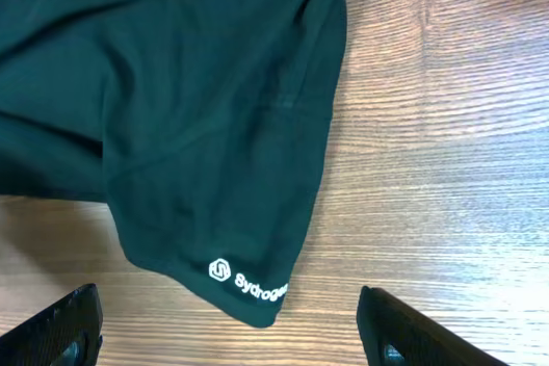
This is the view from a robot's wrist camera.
Is the TCP nearer the plain black soft garment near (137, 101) or the logo near (220, 268)? The logo
